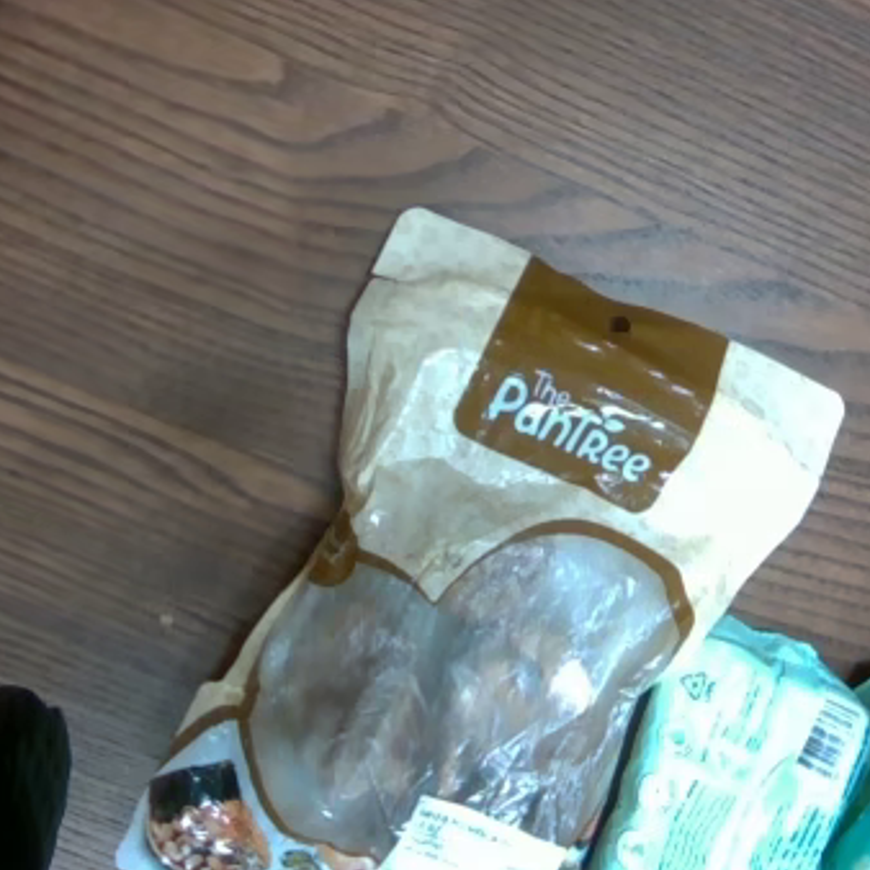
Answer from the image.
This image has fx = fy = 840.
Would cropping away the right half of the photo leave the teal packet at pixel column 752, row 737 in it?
no
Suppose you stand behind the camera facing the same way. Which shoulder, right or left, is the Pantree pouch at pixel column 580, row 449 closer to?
right
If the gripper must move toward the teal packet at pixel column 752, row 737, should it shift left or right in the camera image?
right
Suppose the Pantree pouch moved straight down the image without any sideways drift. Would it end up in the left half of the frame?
no
